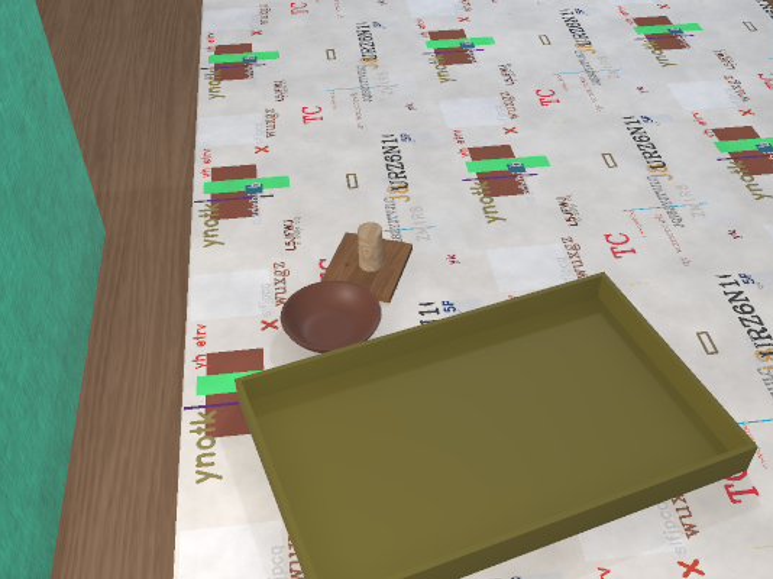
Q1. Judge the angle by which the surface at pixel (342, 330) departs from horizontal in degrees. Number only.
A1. 0

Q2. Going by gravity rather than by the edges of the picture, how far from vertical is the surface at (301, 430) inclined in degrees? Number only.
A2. 90

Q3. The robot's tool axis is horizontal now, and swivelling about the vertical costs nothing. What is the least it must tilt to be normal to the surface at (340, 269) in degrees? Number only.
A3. 89

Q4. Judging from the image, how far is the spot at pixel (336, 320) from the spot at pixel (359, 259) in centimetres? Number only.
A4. 8.0

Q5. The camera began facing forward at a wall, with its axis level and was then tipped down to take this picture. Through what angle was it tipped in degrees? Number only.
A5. 42

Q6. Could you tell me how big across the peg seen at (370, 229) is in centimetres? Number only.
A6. 2.5

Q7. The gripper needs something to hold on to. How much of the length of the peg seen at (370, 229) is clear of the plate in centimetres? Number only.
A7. 4.5

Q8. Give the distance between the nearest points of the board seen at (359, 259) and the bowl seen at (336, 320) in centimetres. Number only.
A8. 1.5

